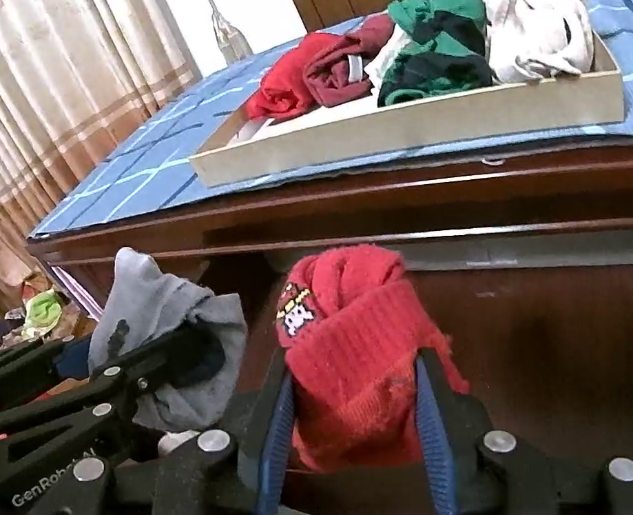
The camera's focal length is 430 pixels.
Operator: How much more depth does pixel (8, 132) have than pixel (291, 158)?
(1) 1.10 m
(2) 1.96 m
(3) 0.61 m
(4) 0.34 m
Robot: 1
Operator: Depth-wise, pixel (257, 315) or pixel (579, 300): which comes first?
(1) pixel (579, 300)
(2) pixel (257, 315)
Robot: 1
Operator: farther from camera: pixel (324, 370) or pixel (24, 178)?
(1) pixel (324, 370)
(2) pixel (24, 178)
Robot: 2
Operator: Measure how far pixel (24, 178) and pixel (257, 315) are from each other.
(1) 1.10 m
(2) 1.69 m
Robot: 2
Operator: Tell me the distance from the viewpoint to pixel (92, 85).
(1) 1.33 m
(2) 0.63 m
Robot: 1
